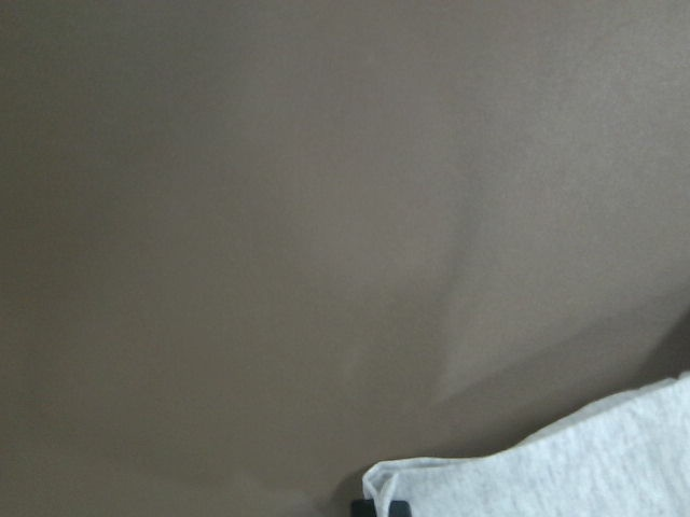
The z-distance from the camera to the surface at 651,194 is one hundred eighty-four millimetres.
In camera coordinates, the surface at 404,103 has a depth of one hundred seventy-one millimetres.
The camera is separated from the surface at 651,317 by one hundred eighty-seven millimetres.
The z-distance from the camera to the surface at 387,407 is one hundred seventy-four millimetres.
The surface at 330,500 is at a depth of one hundred seventy-two millimetres.
